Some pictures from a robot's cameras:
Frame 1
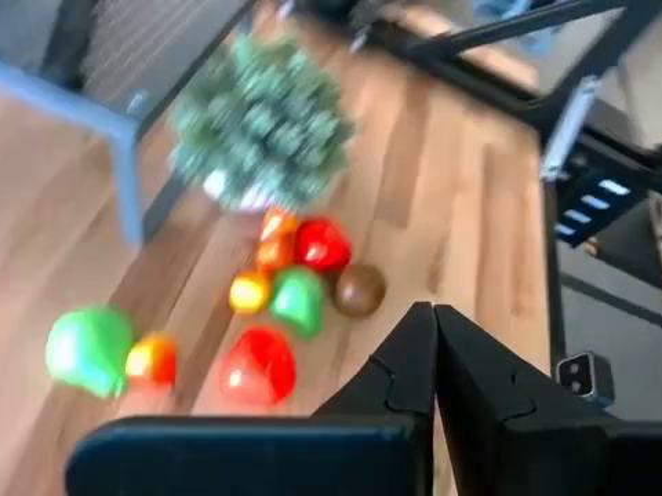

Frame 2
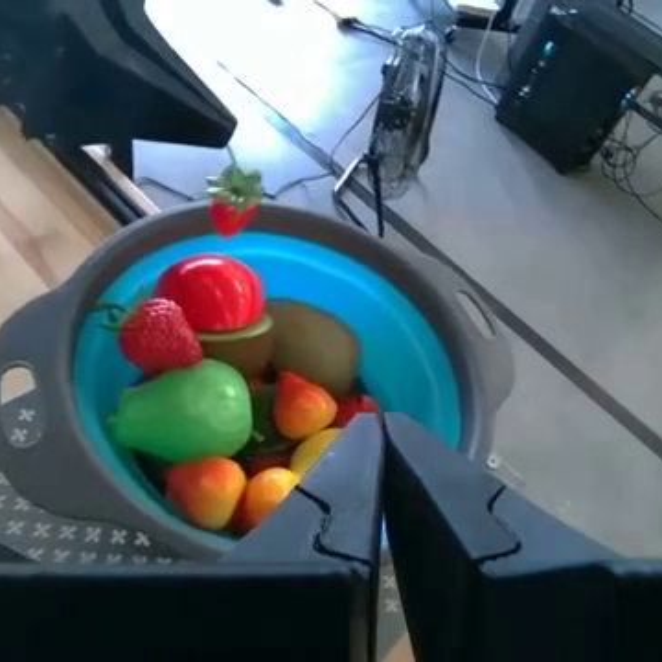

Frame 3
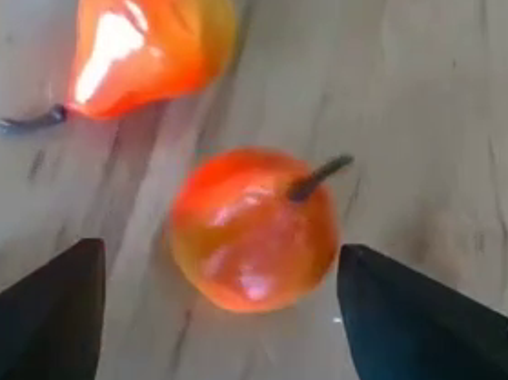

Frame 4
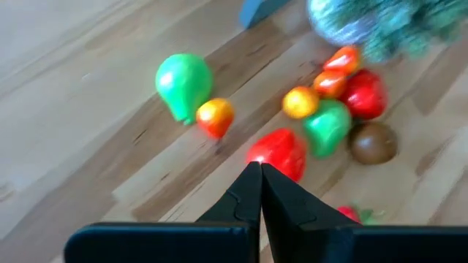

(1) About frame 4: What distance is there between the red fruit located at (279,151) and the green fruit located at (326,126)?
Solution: They're about 58 mm apart.
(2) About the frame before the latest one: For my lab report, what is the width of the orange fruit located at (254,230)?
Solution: Roughly 32 mm.
